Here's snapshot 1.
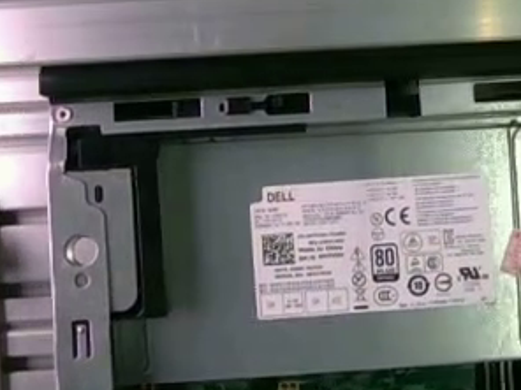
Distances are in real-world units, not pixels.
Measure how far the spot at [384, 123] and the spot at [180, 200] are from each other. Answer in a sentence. From the spot at [384, 123] to the spot at [180, 200] it is 7.0 centimetres.
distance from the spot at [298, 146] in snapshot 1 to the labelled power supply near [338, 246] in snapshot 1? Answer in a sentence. The straight-line distance between the spot at [298, 146] in snapshot 1 and the labelled power supply near [338, 246] in snapshot 1 is 3.5 centimetres.
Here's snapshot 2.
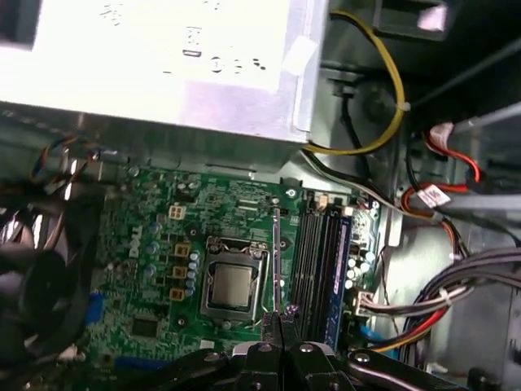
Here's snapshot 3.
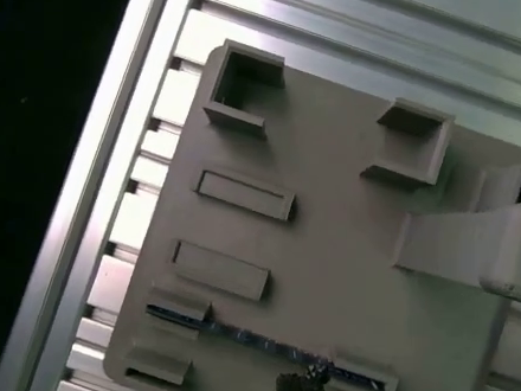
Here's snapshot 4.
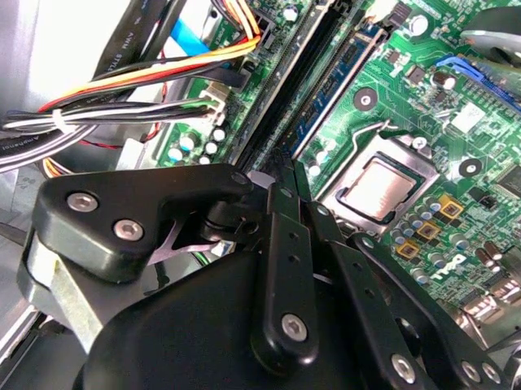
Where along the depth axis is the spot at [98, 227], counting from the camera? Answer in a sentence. The distance between the lens and the spot at [98, 227] is 7.0 centimetres.
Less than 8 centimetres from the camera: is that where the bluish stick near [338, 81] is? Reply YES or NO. NO
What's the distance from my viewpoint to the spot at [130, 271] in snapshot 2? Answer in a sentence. In camera coordinates, the spot at [130, 271] in snapshot 2 has a depth of 26.7 centimetres.
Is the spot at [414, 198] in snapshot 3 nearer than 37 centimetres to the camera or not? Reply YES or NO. YES
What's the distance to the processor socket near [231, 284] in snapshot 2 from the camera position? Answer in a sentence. Looking through the camera, the processor socket near [231, 284] in snapshot 2 is about 26.3 centimetres away.
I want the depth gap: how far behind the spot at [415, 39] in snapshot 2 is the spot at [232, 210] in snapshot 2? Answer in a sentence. The depth gap between the spot at [415, 39] in snapshot 2 and the farther spot at [232, 210] in snapshot 2 is 13.6 centimetres.
